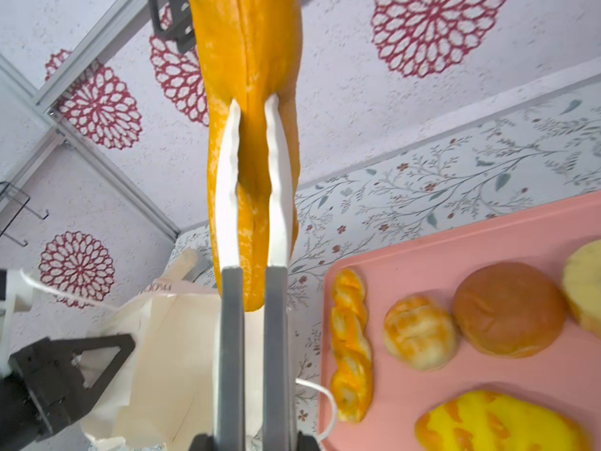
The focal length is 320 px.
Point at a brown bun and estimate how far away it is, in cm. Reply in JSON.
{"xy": [509, 310], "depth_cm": 30.6}
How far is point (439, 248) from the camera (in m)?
0.430
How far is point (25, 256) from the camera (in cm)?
66.0
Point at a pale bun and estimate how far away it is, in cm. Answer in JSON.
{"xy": [419, 331], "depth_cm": 34.4}
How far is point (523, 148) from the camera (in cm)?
44.2
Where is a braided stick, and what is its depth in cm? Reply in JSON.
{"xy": [348, 345], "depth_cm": 40.3}
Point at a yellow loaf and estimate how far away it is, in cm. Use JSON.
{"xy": [504, 428], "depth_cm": 27.0}
